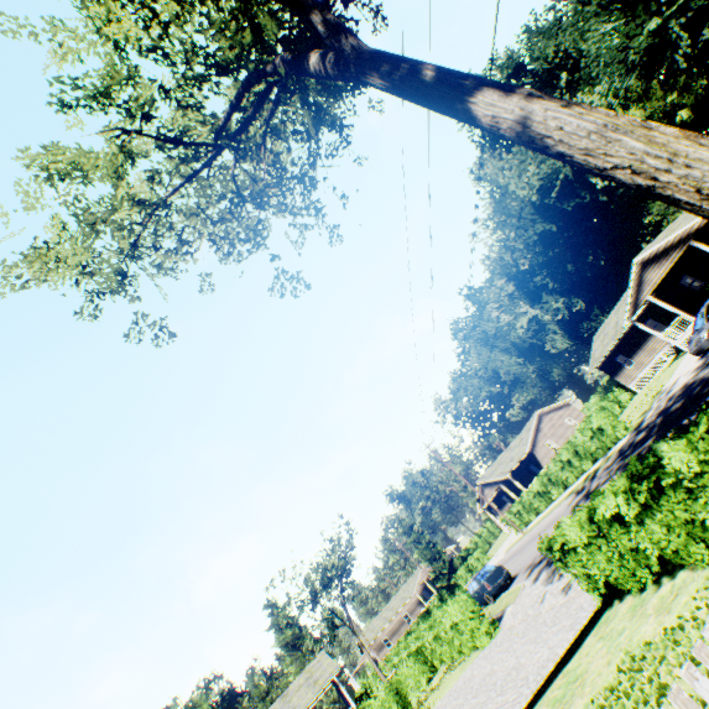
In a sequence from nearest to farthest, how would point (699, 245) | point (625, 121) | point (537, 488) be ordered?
point (625, 121)
point (699, 245)
point (537, 488)

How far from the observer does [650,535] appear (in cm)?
814

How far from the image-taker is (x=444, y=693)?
17020mm

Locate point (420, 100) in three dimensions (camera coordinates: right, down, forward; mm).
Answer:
(873, -3396, 5153)

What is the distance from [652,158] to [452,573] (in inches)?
2521

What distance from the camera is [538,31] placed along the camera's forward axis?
54.8 m

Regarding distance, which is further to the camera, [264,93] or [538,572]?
[538,572]

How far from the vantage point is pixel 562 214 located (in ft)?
154

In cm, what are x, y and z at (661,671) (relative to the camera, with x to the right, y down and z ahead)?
(476, 490, 642)

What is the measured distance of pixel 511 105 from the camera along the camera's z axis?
4.32m

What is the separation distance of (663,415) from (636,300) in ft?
48.2

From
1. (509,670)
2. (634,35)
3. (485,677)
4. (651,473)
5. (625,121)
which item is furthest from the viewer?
(634,35)

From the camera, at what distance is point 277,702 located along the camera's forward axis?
120 ft

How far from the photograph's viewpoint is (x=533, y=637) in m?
12.8

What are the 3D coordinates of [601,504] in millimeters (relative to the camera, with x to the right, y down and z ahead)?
(5292, 3176, 8679)

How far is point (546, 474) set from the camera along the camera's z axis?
35350 mm

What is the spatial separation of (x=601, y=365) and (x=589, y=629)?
3818 centimetres

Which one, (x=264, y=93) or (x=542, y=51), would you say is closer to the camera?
(x=264, y=93)

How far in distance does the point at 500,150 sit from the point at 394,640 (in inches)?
3115

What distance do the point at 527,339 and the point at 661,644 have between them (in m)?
76.0

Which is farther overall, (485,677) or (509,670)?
(485,677)

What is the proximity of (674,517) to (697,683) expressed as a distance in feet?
20.3

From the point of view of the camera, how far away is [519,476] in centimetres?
5297
